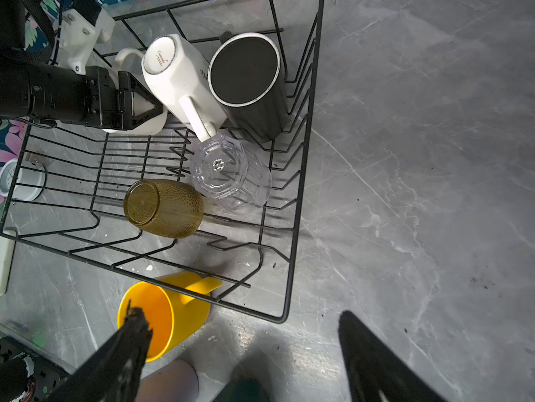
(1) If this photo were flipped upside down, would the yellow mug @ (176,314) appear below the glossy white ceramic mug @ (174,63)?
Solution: No
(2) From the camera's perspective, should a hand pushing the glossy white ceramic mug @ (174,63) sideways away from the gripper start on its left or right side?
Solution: Right
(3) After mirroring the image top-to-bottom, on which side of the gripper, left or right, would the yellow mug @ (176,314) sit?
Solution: Left
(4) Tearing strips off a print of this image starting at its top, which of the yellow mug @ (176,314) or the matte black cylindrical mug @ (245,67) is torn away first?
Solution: The matte black cylindrical mug
